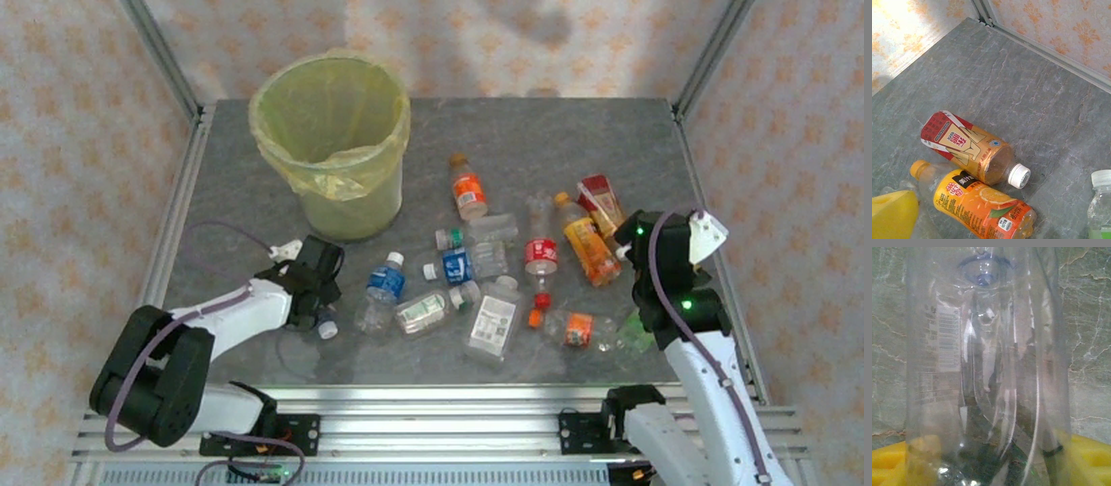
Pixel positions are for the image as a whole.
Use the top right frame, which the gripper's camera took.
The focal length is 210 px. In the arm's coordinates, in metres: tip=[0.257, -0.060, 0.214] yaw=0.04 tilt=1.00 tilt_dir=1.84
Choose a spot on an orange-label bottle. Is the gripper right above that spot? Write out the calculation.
Orange-label bottle: pixel (980, 212)
Spot straight below the gripper: (1070, 224)
Offset right in the picture ≈ -0.096 m
Offset up in the picture ≈ 0.011 m
Picture right, in the arm's axes = (cos(yaw), sin(yaw)) = (cos(0.04), sin(0.04)) = (0.999, 0.040)
Picture up, in the arm's axes = (-sin(yaw), cos(yaw)) = (-0.040, 0.999)
Move = offset right × picture right + offset up × picture up = -0.096 × (0.999, 0.040) + 0.011 × (-0.040, 0.999) = (-0.096, 0.007) m
Target = tip + move = (0.257, -0.060) + (-0.096, 0.007) = (0.161, -0.053) m
Distance to move = √((-0.096)² + 0.007²) = 0.096 m
Lined up (within 0.02 m)? 0.096 ≥ 0.02, so no
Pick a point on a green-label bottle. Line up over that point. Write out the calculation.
Green-label bottle: pixel (1106, 214)
Spot straight below the gripper: (1070, 224)
Offset right in the picture ≈ 0.043 m
Offset up in the picture ≈ 0.006 m
Picture right, in the arm's axes = (cos(yaw), sin(yaw)) = (cos(0.04), sin(0.04)) = (0.999, 0.040)
Picture up, in the arm's axes = (-sin(yaw), cos(yaw)) = (-0.040, 0.999)
Move = offset right × picture right + offset up × picture up = 0.043 × (0.999, 0.040) + 0.006 × (-0.040, 0.999) = (0.043, 0.008) m
Target = tip + move = (0.257, -0.060) + (0.043, 0.008) = (0.300, -0.052) m
Distance to move = √(0.043² + 0.008²) = 0.044 m
Lined up to begin with (within 0.02 m)? 0.044 ≥ 0.02, so no
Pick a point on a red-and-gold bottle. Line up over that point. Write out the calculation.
Red-and-gold bottle: pixel (966, 149)
Spot straight below the gripper: (1070, 224)
Offset right in the picture ≈ -0.121 m
Offset up in the picture ≈ 0.092 m
Picture right, in the arm's axes = (cos(yaw), sin(yaw)) = (cos(0.04), sin(0.04)) = (0.999, 0.040)
Picture up, in the arm's axes = (-sin(yaw), cos(yaw)) = (-0.040, 0.999)
Move = offset right × picture right + offset up × picture up = -0.121 × (0.999, 0.040) + 0.092 × (-0.040, 0.999) = (-0.125, 0.087) m
Target = tip + move = (0.257, -0.060) + (-0.125, 0.087) = (0.132, 0.027) m
Distance to move = √((-0.125)² + 0.087²) = 0.152 m
Lined up to begin with (within 0.02 m)? 0.152 ≥ 0.02, so no
